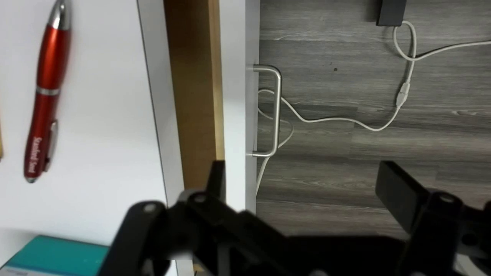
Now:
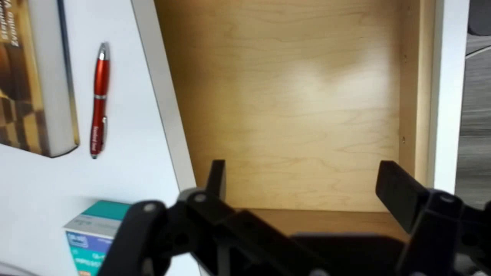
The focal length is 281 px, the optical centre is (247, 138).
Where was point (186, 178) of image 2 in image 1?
hidden
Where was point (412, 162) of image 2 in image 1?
hidden
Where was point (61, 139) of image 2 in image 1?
out of view
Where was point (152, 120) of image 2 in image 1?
[142, 137]
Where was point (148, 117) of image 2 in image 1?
[135, 131]
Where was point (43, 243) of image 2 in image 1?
out of view
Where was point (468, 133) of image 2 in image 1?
[416, 127]
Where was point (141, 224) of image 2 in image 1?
on the gripper
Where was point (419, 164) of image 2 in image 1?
hidden
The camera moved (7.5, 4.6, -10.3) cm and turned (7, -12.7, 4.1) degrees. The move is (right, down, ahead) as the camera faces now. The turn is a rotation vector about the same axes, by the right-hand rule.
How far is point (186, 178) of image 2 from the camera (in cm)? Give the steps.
Match in image 1: hidden, so can't triangulate
Depth by eye ~ 33.9 cm
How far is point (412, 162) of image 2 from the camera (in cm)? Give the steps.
Match in image 1: hidden, so can't triangulate
Depth by eye ~ 32.8 cm
